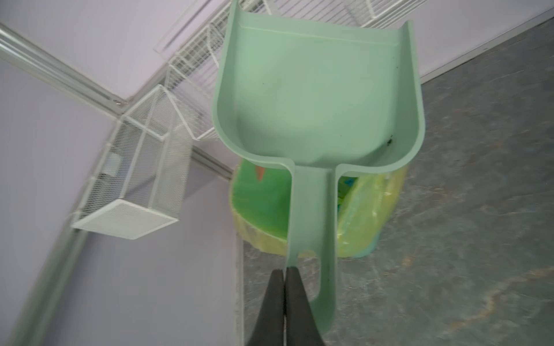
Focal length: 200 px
Right now, the pale green dustpan at (318, 108) is 12.2 cm from the gripper tips.
Depth-wise, along the approach, the dustpan handle at (312, 215) lies in front of the fingers by 1.8 cm.
To bring the tool in line with the dustpan handle at (312, 215), nudge it right.
